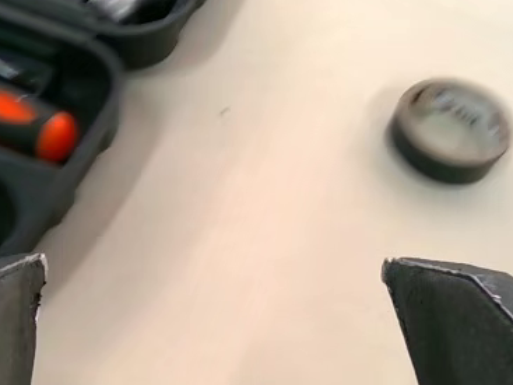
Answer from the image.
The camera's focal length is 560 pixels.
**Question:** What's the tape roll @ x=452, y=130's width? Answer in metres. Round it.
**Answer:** 0.05 m.

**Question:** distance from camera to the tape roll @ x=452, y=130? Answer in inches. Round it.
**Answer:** 10 in.

